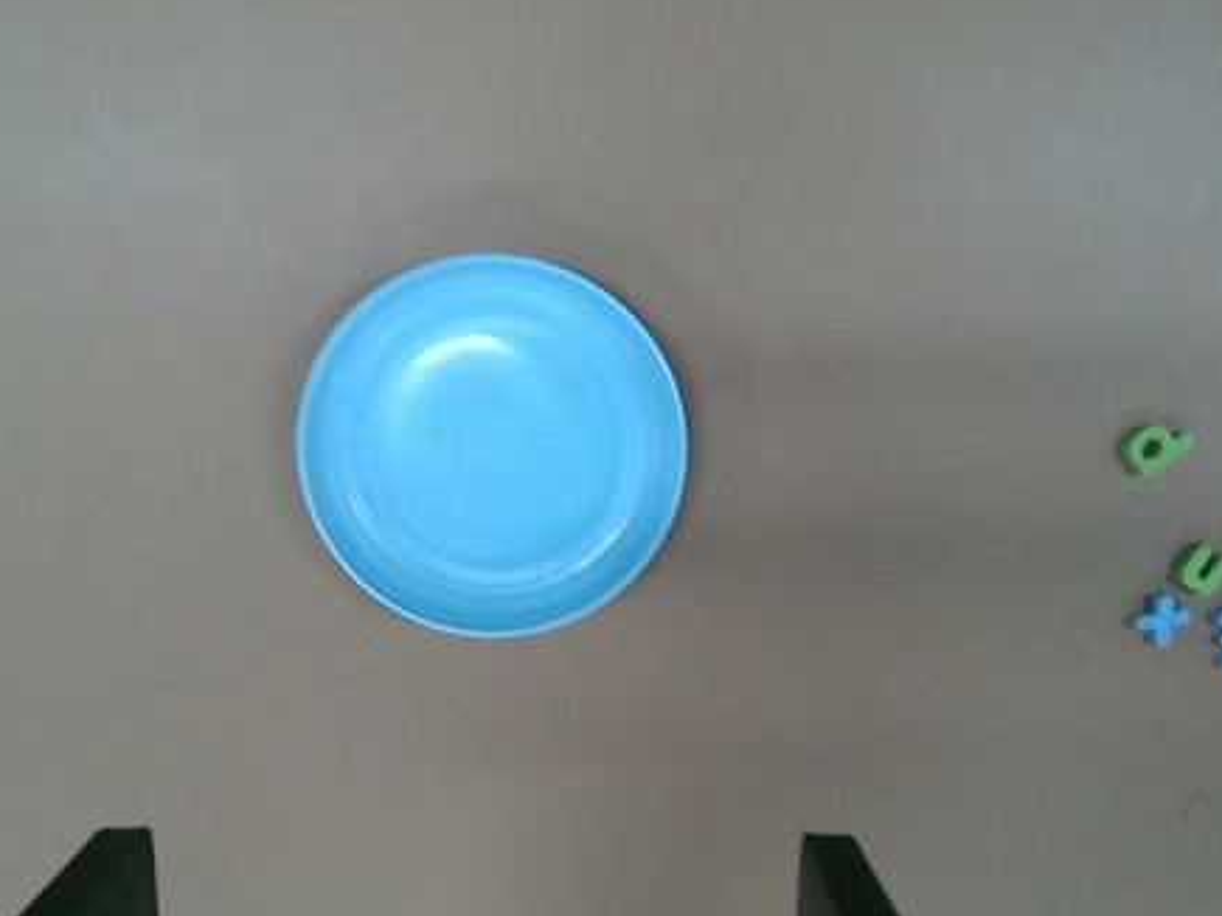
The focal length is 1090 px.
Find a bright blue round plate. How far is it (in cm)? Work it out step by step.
Pixel: (490, 408)
Opposite edges: (299, 445), (686, 445)
Apparent span = 686 - 299 = 387 px
True span ≈ 20.0 cm
Depth = focal length · true span / apparent span = 1090 · 20.0 / 387 = 56.3 cm
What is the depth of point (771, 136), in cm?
55.4
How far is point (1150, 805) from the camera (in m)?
0.634
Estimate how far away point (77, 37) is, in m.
0.541
